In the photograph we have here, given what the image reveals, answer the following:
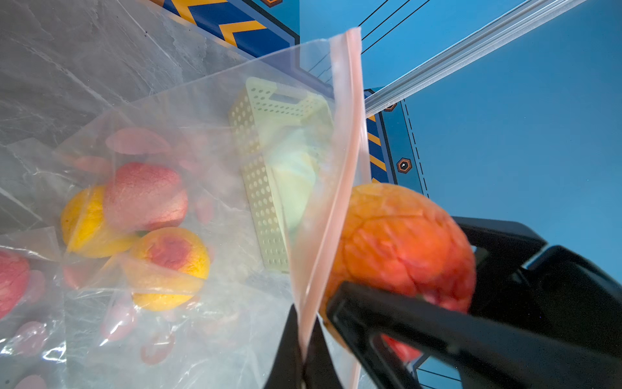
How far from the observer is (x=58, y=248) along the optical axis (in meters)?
0.216

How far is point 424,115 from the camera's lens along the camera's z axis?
641 mm

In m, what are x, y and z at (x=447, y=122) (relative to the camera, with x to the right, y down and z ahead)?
(0.395, -0.176, 0.600)

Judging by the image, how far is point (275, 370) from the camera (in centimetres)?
6.2

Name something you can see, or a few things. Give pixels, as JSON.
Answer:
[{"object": "zip-top bag", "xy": [235, 141]}]

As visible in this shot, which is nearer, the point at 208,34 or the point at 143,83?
the point at 143,83

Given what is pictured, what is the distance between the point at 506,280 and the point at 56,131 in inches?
15.62

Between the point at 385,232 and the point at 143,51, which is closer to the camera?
the point at 385,232

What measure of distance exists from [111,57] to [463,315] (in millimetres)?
421

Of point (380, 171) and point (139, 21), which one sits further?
point (380, 171)

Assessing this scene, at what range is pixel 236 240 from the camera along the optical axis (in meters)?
0.347

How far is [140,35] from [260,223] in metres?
0.313

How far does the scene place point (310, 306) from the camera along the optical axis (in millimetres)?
81

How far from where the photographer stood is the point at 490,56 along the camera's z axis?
0.539m

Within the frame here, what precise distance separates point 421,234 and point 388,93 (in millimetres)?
713

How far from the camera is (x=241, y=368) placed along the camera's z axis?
12.11 inches

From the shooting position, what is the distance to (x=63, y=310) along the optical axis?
0.689 feet

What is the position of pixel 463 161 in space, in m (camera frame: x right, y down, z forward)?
(0.418, -0.072, 0.571)
